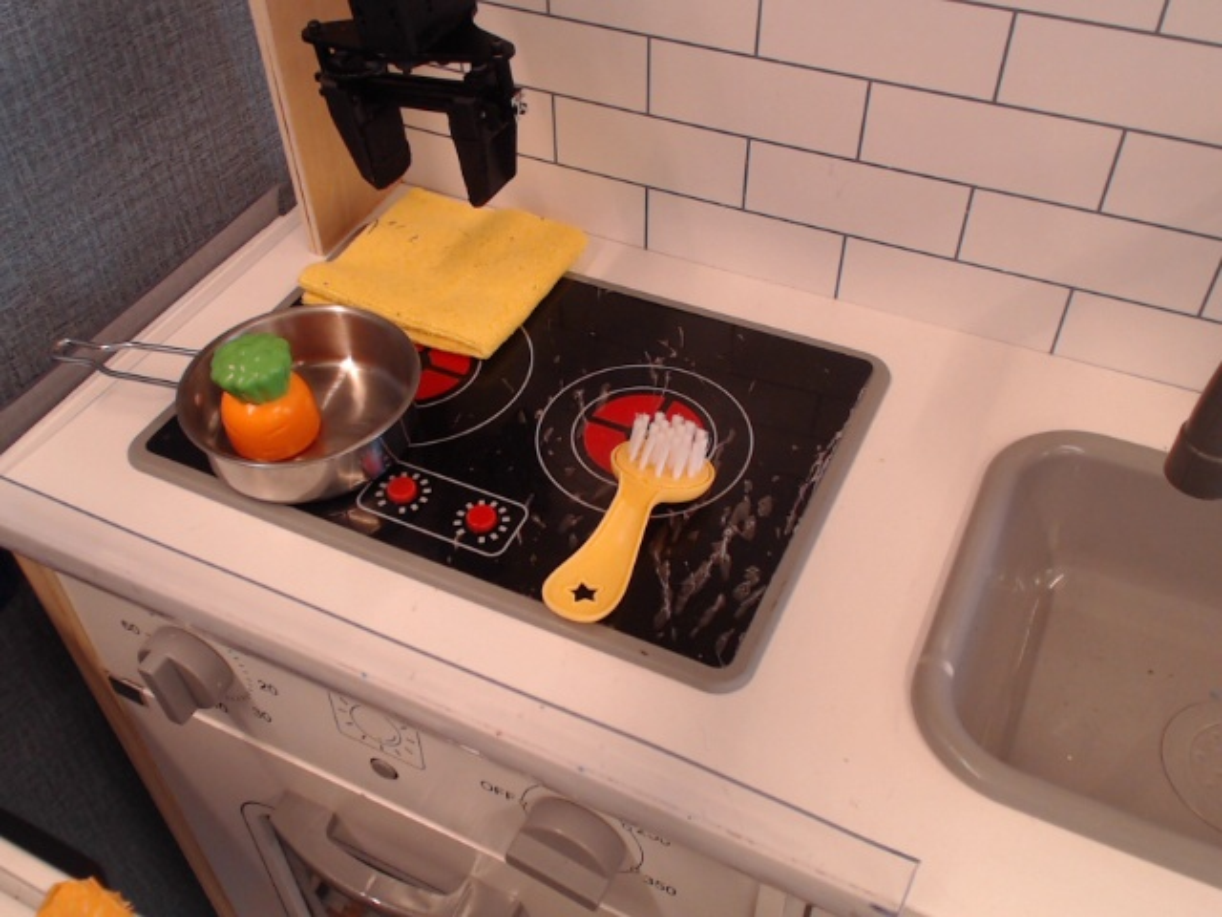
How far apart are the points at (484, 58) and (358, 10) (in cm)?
5.5
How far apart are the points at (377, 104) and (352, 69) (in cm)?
1.7
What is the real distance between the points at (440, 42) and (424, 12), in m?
0.012
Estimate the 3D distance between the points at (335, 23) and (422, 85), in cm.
5.0
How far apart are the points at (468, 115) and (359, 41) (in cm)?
5.4
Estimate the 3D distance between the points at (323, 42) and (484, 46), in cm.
7.5
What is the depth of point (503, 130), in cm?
48.2
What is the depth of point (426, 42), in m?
0.455
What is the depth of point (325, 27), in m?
0.482
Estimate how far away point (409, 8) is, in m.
0.441
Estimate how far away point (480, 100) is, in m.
0.450
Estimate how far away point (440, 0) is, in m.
0.455
